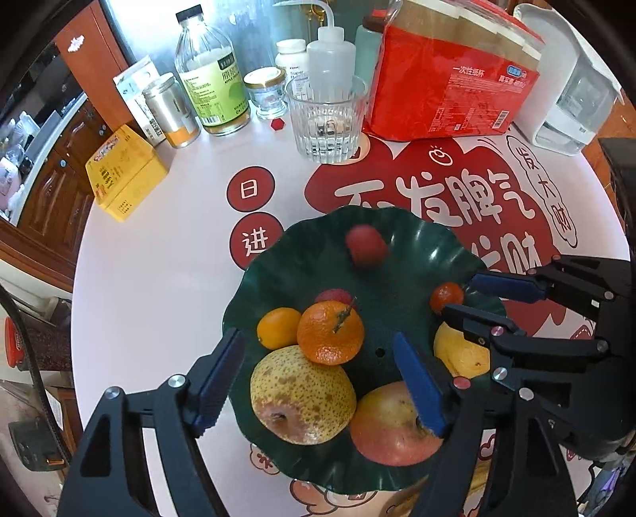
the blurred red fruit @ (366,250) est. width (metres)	0.030
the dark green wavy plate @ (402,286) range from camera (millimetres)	200
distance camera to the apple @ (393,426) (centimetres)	11.8
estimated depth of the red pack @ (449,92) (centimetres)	18.7
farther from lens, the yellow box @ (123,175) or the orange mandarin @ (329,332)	yellow box
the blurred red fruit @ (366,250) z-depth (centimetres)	18.9
